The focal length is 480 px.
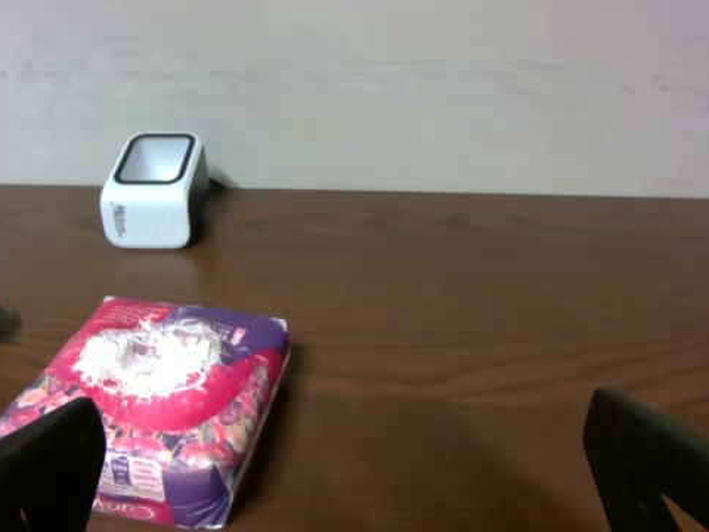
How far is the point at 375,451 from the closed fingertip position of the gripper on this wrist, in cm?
20.3

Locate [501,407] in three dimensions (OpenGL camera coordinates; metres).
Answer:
(0.095, -0.091, -0.314)

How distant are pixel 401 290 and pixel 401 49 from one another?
0.891 feet

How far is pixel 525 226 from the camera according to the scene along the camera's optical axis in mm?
530

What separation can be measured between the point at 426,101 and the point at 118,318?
1.332 ft

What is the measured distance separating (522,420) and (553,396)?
3.3 centimetres

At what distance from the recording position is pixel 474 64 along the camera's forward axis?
0.524m

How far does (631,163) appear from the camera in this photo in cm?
57.9

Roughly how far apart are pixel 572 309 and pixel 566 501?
0.184 metres

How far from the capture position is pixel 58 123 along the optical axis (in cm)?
57.3

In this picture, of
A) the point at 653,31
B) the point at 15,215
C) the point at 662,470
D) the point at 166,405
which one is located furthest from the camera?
the point at 15,215

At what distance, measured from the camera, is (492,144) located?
0.571 meters

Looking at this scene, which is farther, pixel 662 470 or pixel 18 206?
pixel 18 206

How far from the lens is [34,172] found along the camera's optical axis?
23.93 inches

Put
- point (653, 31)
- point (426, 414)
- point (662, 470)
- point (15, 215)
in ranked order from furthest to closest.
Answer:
point (15, 215)
point (653, 31)
point (426, 414)
point (662, 470)

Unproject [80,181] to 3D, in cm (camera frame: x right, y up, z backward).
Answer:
(-36.1, 11.2, -61.3)

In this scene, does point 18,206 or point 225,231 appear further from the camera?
point 18,206

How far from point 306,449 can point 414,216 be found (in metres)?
0.328

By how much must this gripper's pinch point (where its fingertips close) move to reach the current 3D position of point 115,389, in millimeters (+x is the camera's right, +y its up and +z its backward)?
(-117, -28, -143)

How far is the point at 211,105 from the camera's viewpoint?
0.556m

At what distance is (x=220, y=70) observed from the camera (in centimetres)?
53.4

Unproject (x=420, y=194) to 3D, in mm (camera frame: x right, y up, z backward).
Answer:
(81, 90, -603)

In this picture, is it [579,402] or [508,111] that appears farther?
[508,111]

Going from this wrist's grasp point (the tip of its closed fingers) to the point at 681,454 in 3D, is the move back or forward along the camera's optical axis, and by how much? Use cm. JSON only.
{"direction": "back", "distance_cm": 2.3}

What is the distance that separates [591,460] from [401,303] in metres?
0.311

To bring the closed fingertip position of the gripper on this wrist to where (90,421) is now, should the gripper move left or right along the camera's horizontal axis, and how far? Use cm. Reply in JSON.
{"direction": "left", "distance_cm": 4.5}

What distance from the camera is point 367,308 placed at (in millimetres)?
402
